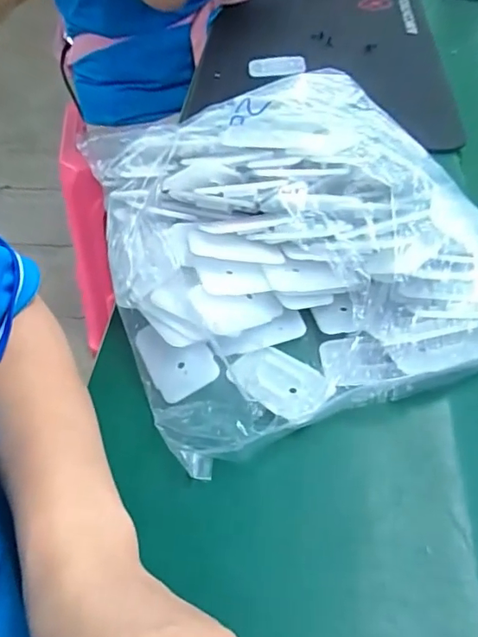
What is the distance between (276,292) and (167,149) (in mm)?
172

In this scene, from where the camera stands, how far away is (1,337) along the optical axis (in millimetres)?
283

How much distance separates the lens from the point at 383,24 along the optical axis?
796 mm

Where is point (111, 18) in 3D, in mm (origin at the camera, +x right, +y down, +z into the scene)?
(-183, -422, 763)

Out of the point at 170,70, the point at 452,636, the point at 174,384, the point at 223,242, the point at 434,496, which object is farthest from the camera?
the point at 170,70

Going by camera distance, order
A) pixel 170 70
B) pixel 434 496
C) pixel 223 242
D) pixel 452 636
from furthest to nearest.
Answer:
1. pixel 170 70
2. pixel 223 242
3. pixel 434 496
4. pixel 452 636

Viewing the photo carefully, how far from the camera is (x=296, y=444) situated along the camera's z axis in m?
0.313

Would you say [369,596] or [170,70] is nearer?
[369,596]

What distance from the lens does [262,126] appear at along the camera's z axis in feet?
1.365

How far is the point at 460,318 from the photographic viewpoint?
0.337 m

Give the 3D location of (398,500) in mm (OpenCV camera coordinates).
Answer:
(93, 107, 292)

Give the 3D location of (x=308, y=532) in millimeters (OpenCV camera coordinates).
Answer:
(39, 123, 282)

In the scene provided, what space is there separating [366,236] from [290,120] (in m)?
0.114

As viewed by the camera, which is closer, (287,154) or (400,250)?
(400,250)

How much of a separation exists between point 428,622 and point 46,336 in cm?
26.3

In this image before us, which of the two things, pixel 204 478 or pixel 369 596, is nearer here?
pixel 369 596

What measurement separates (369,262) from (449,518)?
0.170m

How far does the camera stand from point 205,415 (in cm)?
31.2

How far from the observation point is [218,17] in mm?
819

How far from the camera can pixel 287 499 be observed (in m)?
0.295

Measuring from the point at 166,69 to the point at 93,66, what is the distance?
0.385 ft

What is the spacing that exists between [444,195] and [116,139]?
11.34 inches

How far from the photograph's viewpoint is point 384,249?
356 mm
